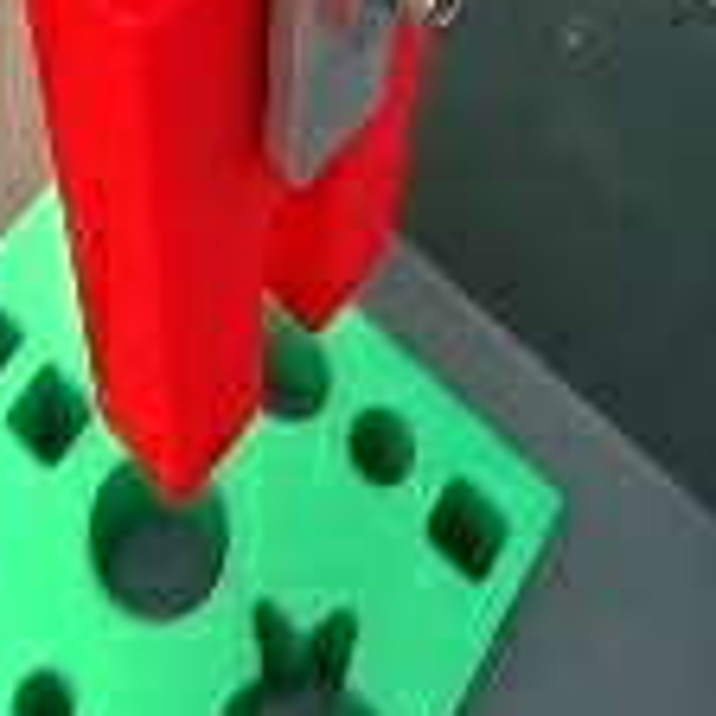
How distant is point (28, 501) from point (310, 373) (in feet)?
0.42

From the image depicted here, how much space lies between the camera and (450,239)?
490 mm

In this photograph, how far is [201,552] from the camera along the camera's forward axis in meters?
0.42

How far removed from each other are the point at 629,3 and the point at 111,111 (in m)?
0.31

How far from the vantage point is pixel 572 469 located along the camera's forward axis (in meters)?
0.47

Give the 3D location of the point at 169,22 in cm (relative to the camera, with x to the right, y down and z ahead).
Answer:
(-2.3, -3.1, 12.1)

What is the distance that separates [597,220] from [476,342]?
0.245 ft

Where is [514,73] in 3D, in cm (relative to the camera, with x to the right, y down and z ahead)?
(6.6, -9.2, 43.6)

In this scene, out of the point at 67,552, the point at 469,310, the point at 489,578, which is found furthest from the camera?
the point at 469,310

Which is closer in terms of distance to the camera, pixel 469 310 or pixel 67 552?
pixel 67 552

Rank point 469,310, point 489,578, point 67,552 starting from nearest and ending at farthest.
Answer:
point 67,552 < point 489,578 < point 469,310

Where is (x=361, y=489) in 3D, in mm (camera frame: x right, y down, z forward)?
(0, 37, 395)

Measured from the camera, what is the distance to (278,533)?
382mm

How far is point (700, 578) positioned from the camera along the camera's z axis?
0.46m

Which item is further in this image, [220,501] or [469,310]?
[469,310]

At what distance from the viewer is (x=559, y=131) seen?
0.44m

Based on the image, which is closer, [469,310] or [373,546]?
[373,546]

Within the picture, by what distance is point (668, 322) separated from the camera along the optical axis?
446 mm

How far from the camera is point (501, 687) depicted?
1.404 feet

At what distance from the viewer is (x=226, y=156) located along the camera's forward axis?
14.7cm

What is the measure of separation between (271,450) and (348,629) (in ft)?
0.19

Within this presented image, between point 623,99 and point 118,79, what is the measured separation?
0.33 metres

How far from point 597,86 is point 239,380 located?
0.879 feet
